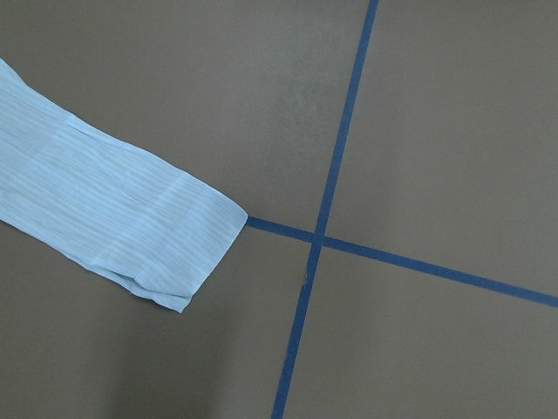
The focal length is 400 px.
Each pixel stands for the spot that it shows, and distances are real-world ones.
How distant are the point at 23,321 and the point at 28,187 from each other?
12.2cm

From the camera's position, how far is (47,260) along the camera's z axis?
1.204 ft

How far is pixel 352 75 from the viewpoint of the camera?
431 mm

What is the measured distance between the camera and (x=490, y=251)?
0.402 m

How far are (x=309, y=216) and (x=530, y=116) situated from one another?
10.63 inches

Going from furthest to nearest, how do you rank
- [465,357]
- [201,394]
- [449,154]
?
[449,154]
[465,357]
[201,394]

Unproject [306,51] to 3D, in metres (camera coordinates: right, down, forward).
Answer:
(0.028, -0.167, 0.432)

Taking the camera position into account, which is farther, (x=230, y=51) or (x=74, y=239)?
(x=230, y=51)

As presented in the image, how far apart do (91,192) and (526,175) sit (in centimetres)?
43.9

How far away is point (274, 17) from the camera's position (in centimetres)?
43.8

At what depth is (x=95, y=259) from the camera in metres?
0.366

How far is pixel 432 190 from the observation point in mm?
410

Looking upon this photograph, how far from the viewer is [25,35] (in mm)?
411

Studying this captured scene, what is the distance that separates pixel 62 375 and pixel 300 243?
0.239 metres

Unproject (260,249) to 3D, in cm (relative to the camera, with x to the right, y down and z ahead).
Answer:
(-1.9, 3.9, 38.5)

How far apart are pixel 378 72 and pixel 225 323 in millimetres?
302

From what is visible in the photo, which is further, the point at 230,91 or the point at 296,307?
the point at 230,91

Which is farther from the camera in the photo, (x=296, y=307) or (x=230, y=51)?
(x=230, y=51)

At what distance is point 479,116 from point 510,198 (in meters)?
0.093

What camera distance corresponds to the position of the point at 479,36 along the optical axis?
0.453 meters

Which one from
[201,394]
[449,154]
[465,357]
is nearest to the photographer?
[201,394]

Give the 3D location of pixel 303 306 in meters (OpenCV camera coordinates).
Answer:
(0.022, 0.092, 0.376)

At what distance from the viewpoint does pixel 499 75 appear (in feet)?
1.459
